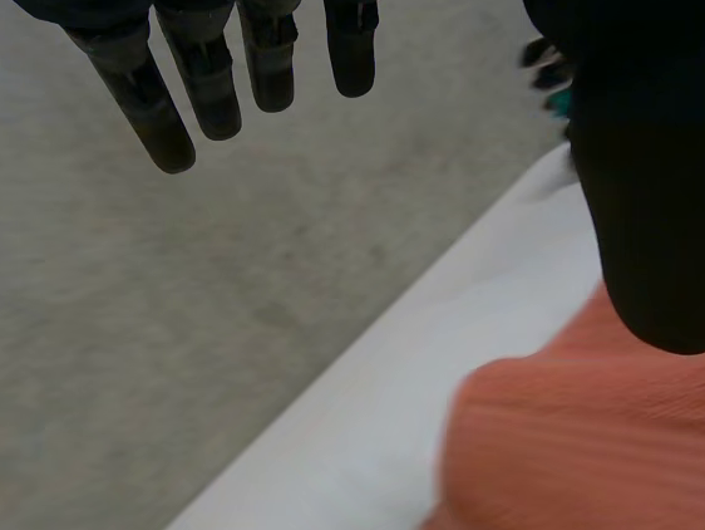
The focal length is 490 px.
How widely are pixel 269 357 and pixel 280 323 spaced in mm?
47

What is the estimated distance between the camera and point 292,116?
27.97 inches

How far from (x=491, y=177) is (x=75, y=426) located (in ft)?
2.360

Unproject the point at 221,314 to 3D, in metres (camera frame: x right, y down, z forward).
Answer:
(-0.164, 0.063, 0.621)

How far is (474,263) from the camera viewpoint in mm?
641

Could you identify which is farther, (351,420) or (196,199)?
(196,199)

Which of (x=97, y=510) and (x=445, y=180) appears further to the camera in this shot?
(x=445, y=180)

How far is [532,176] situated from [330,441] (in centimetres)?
59.9

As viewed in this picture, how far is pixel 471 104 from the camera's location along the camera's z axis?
2.869ft

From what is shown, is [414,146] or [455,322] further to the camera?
[414,146]

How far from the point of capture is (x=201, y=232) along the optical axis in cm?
62.7

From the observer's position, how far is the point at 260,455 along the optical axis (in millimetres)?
553

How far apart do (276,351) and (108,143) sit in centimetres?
32.3

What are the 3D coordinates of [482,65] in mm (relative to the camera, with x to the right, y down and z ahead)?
(238, -363, 903)

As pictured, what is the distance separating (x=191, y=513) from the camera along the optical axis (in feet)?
1.778

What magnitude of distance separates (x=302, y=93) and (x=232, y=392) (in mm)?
429

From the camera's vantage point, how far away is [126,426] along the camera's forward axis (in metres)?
0.552

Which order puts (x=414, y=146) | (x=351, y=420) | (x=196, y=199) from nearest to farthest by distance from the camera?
(x=351, y=420)
(x=196, y=199)
(x=414, y=146)

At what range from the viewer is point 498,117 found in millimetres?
901

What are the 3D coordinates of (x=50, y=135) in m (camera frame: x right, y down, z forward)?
(-0.341, -0.147, 0.569)

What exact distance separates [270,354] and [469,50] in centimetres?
64.7

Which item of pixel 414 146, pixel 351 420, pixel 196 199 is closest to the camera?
pixel 351 420

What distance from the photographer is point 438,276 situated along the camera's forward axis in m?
0.702
